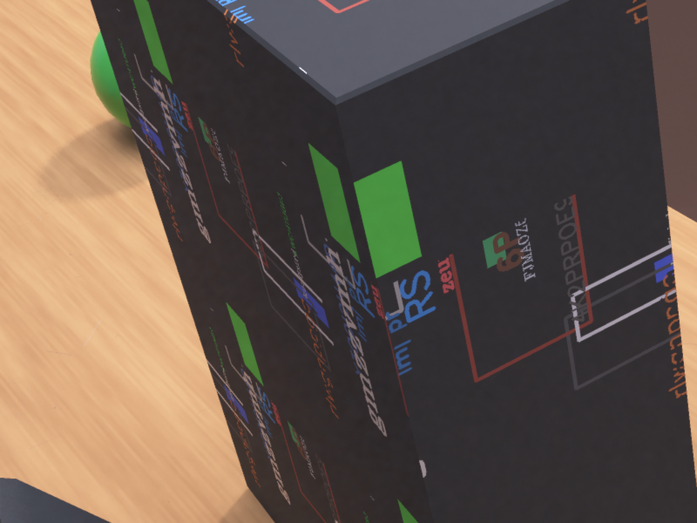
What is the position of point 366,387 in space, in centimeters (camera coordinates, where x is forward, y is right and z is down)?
(34.0, 0.4, 2.6)

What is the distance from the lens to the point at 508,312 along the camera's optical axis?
1.052ft

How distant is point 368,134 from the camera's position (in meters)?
0.286

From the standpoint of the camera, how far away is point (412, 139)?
291mm

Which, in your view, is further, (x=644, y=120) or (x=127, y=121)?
(x=127, y=121)

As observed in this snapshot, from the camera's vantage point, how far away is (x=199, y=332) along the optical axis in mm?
476

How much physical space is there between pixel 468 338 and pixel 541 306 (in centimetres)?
1.7

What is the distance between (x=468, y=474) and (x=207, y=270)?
119 mm

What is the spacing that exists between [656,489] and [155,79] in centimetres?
14.9

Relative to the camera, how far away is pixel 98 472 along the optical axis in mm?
536

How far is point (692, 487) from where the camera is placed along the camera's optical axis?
1.221 feet

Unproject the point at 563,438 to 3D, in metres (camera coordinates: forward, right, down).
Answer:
(0.344, 0.045, 0.037)

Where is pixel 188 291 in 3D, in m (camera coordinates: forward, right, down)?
(0.465, -0.045, 0.008)

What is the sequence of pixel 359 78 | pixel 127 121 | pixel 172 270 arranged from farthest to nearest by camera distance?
pixel 127 121, pixel 172 270, pixel 359 78

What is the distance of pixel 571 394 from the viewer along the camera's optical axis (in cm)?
34.0

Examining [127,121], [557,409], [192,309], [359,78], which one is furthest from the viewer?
[127,121]

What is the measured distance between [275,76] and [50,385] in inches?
11.79

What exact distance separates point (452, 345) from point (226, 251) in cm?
9.9

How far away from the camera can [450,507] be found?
0.338 m

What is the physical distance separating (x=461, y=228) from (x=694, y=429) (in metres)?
0.217

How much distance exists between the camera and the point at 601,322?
334mm

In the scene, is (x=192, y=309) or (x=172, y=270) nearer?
(x=192, y=309)
